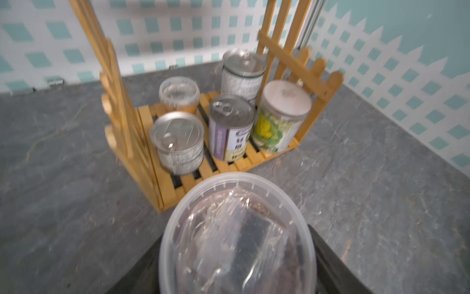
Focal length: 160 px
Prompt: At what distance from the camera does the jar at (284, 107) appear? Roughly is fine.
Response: 10 in.

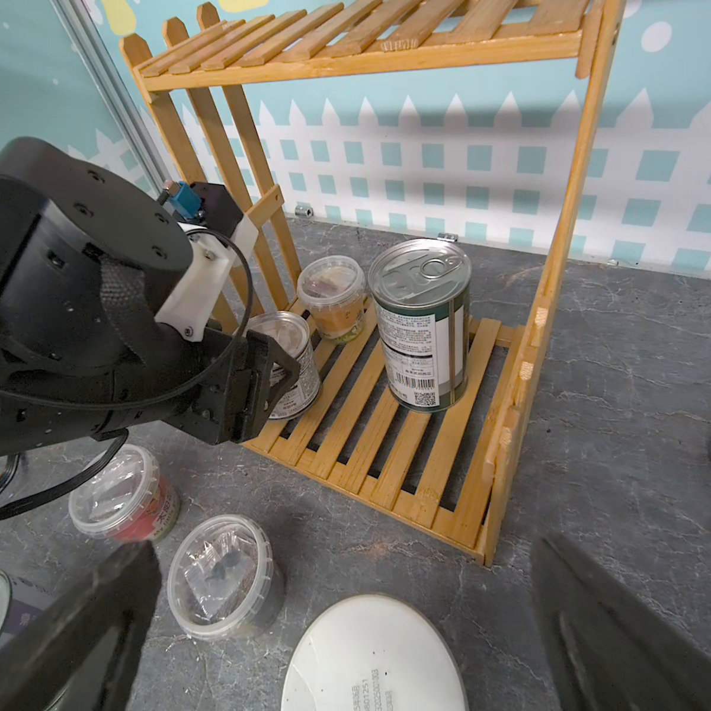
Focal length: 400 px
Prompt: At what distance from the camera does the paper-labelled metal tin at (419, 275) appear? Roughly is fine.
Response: 12 in.

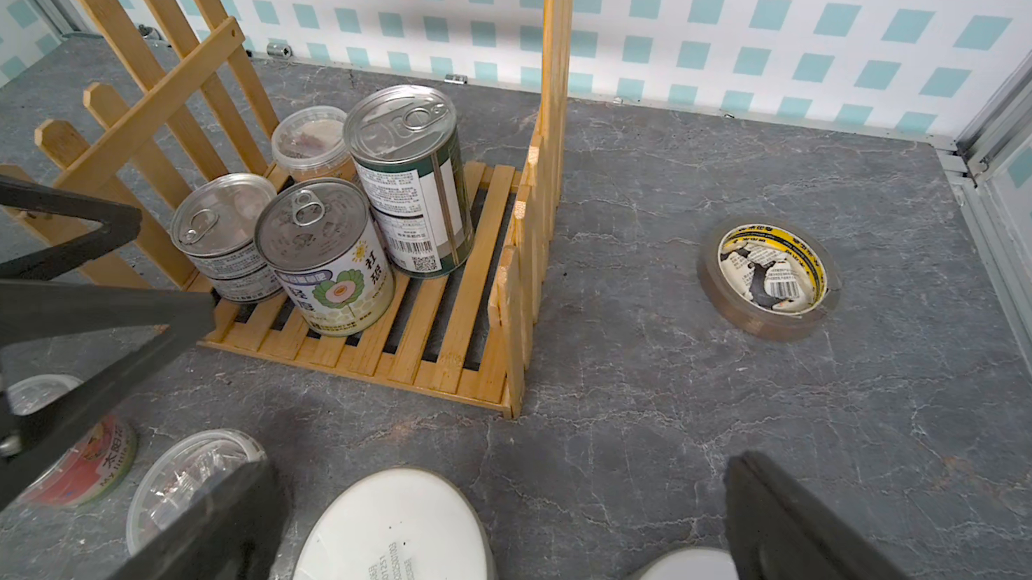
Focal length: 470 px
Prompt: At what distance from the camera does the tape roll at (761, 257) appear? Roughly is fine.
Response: 16 in.

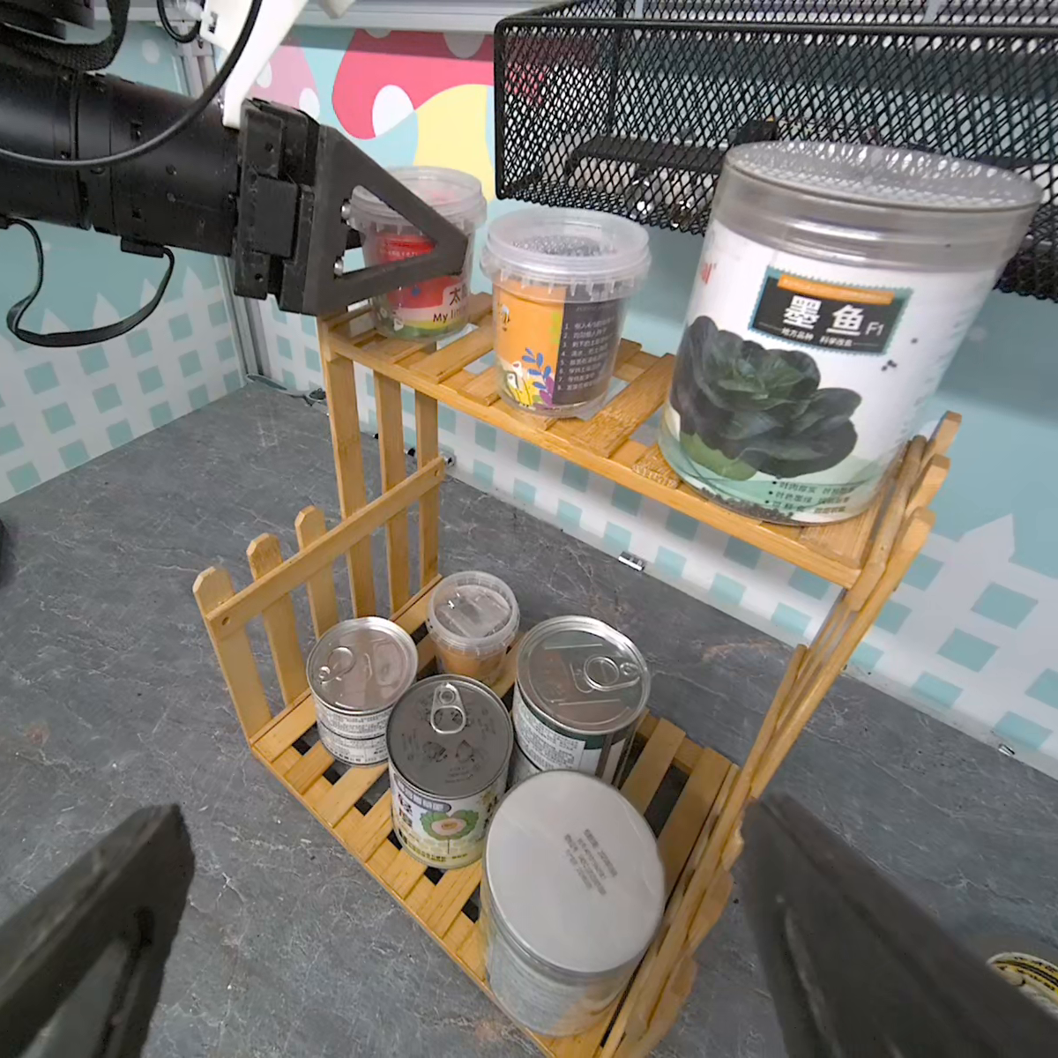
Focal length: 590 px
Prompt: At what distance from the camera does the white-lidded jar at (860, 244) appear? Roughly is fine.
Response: 6 in.

